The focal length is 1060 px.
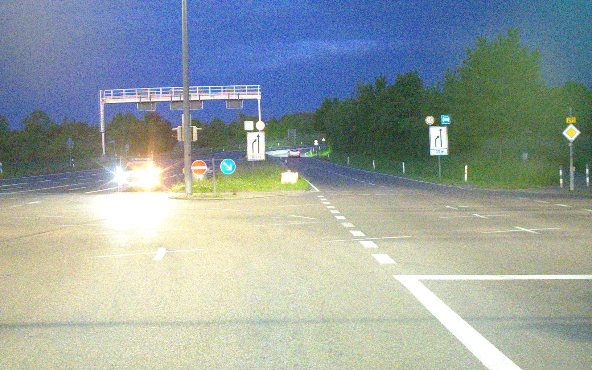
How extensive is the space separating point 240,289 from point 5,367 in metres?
5.01

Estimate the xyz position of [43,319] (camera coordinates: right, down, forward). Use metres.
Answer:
(-2.43, 1.33, 10.22)

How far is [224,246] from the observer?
1908 centimetres

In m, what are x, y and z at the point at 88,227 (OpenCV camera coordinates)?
(-4.76, 1.07, 24.51)

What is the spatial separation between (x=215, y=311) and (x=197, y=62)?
33.7 metres

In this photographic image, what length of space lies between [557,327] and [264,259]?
7.36 meters

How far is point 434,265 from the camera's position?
15513 millimetres

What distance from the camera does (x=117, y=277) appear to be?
1392cm

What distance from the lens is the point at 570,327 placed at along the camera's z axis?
976 centimetres

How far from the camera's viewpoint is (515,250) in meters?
18.1

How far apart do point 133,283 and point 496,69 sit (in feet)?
195

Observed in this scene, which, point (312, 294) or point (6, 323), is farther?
point (312, 294)

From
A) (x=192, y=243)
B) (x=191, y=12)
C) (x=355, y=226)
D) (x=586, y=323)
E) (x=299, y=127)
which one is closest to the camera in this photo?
(x=586, y=323)

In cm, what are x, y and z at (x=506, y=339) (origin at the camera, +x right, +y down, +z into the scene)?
(184, 136, 914)

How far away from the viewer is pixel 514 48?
2732 inches

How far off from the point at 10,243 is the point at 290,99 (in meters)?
55.3

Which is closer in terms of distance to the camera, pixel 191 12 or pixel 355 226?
pixel 355 226

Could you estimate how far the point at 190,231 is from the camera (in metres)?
23.4

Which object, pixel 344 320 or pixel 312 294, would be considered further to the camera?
pixel 312 294

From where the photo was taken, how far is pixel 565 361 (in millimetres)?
8063

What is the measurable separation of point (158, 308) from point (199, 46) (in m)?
33.8

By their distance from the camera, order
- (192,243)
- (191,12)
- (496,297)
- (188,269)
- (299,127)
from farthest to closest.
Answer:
(299,127), (191,12), (192,243), (188,269), (496,297)

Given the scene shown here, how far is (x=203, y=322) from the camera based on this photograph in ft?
33.3
